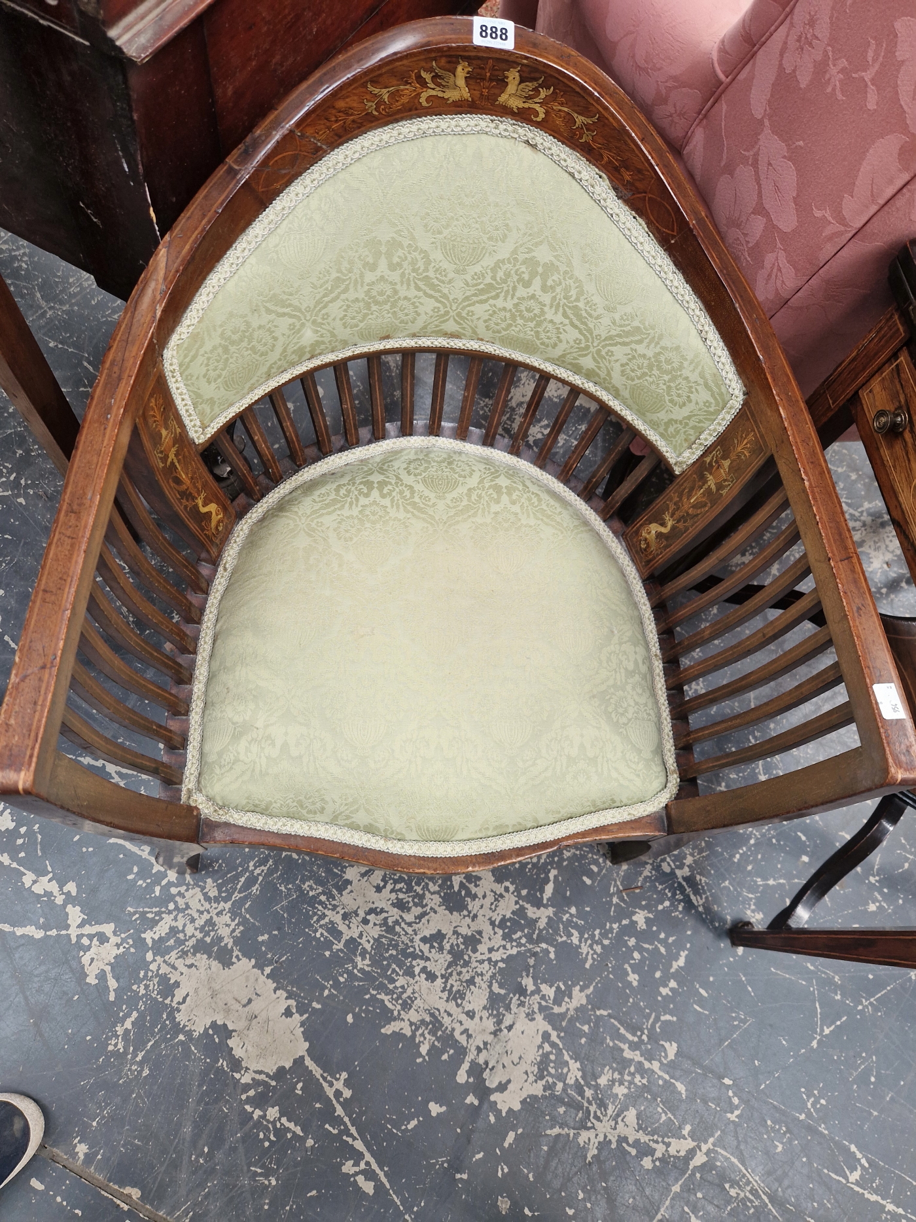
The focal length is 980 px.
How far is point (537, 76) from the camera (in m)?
0.771
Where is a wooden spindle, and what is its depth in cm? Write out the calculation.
Position in the image: (776, 742)
Edge pixels: (682, 776), (854, 714)
Apparent size = √((854 - 682)² + (776 - 714)²) = 183 px
Actual size ≈ 15.0 cm
Depth = focal length × actual size / apparent size = 980 × 15.0 / 183 = 80.3 cm
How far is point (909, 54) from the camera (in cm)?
84.2
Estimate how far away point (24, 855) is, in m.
1.144
